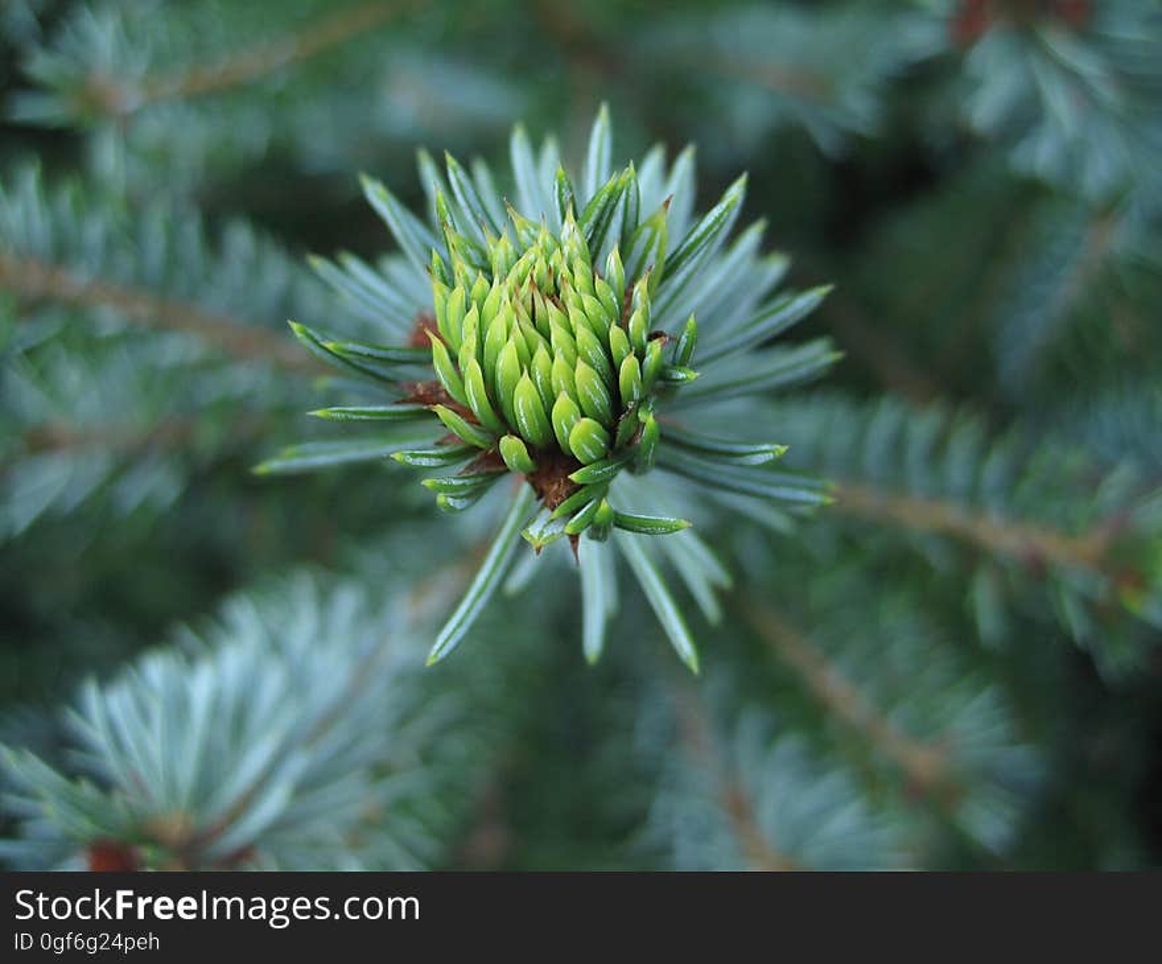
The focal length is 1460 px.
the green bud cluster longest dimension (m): 0.025
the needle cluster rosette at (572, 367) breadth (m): 0.044
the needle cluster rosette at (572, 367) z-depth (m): 0.104
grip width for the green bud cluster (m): 0.018
